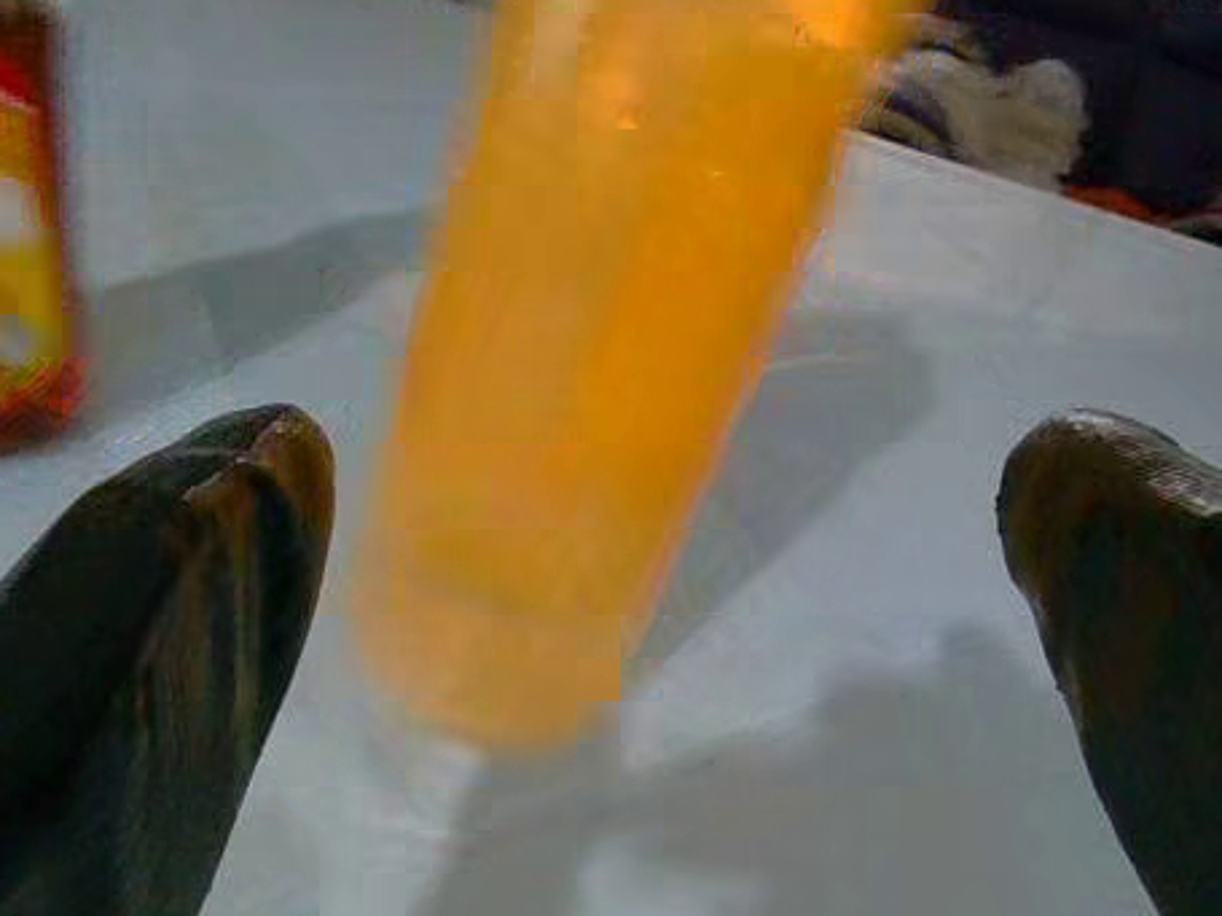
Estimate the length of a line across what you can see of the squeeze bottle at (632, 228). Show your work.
Physical size ≈ 5.3 cm
Opposite edges: (453, 173), (797, 279)
Size in pixels = √((797 − 453)² + (279 − 173)²) = 360 px
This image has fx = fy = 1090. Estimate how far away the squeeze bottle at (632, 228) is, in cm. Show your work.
Distance from the camera = focal length × physical size / size in pixels = 1090 × 5.3 / 360 = 16.0 cm
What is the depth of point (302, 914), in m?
0.15
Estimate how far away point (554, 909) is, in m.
0.16
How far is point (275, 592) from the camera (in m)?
0.09
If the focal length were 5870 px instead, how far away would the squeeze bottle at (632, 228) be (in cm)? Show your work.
Distance from the camera = focal length × physical size / size in pixels = 5870 × 5.3 / 360 = 86.4 cm
